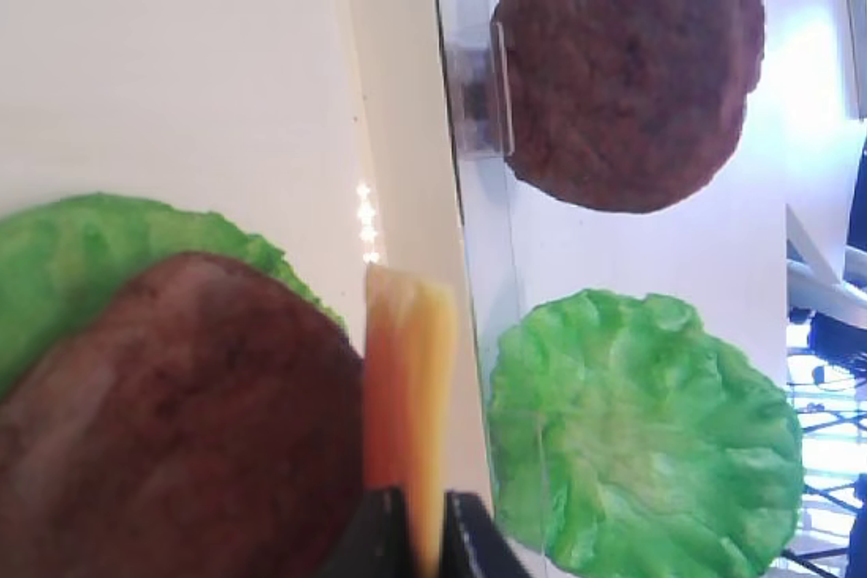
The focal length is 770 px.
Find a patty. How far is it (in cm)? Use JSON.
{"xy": [629, 90], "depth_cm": 24.0}
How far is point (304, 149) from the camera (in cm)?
21.3
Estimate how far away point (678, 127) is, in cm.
23.3
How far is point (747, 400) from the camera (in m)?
0.252
